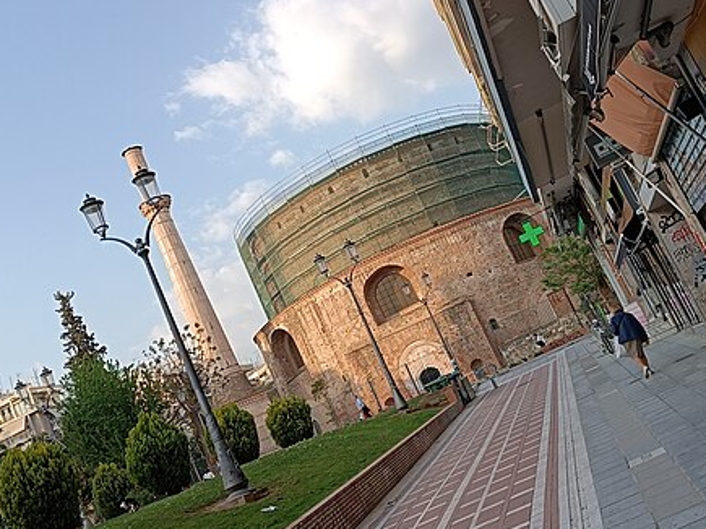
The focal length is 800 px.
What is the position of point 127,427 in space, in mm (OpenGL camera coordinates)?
(-9453, -6829, -33214)

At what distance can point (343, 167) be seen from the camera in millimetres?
53796

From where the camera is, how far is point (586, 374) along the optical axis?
1941 cm

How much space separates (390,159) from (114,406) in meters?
27.1

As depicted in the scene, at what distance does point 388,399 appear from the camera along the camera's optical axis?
48.3 m

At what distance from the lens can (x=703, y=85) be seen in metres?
7.89

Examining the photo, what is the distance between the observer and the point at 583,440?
9690 millimetres

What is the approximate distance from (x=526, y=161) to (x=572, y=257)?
78.5ft

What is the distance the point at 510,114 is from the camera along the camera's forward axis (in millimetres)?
11345

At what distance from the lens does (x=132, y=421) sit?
33621 mm

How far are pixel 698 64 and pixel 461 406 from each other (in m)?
15.7

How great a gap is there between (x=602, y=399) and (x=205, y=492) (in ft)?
24.2

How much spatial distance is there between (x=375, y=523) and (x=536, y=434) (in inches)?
133

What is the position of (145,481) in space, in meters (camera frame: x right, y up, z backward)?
(-5.45, -5.68, -20.80)

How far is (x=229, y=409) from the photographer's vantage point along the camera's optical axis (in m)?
24.2

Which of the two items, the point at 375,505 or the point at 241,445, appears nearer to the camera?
the point at 375,505

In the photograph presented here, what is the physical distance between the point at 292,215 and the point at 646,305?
109 feet

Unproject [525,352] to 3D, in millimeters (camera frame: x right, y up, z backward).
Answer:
(9904, -5103, -46108)

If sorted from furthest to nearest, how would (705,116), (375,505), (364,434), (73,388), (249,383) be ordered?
1. (249,383)
2. (73,388)
3. (364,434)
4. (375,505)
5. (705,116)

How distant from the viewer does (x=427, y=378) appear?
48.4m

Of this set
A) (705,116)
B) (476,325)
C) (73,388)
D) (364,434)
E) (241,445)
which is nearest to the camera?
(705,116)

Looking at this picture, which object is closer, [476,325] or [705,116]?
[705,116]

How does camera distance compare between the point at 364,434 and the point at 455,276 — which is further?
the point at 455,276
